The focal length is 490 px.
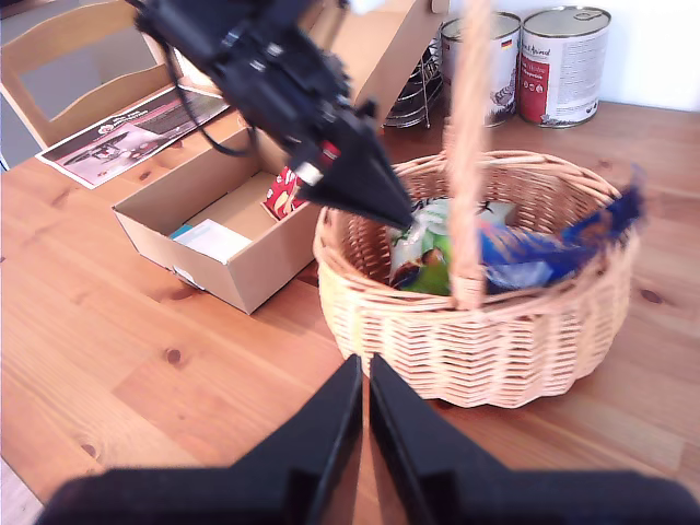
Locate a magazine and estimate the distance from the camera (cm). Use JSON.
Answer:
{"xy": [121, 136], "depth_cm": 86.2}

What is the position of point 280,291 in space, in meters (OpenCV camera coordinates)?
(-0.078, 0.027, 0.502)

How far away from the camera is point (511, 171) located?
0.394m

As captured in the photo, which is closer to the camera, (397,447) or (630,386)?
(397,447)

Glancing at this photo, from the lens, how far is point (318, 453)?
0.270 feet

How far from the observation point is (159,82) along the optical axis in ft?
3.334

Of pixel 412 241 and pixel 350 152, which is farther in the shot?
pixel 412 241

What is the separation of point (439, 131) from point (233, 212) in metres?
0.305

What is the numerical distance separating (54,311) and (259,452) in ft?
1.805

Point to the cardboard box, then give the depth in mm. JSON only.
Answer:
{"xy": [275, 268], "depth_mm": 481}

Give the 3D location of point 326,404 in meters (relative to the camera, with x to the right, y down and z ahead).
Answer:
(-0.006, 0.028, 0.100)

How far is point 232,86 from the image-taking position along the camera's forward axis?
0.287 metres

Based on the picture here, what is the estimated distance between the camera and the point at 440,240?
37.9cm

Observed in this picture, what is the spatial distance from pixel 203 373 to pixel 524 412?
0.880 ft

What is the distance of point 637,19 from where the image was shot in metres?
0.602

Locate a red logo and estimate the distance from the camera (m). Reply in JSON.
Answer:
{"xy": [287, 196], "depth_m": 0.567}

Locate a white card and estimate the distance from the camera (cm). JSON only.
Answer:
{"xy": [213, 240], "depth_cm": 57.7}

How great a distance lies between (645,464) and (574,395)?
0.062m

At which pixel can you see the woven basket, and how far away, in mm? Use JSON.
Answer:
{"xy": [492, 340], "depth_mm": 288}

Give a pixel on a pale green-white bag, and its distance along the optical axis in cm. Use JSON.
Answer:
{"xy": [421, 257], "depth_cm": 37.9}

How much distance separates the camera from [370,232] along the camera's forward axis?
0.419 metres

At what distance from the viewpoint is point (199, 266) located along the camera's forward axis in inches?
18.75

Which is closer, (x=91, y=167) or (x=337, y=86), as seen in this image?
(x=337, y=86)
